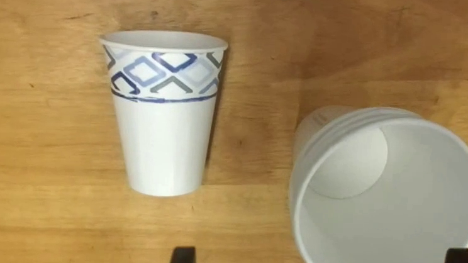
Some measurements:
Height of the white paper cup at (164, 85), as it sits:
7.3 centimetres
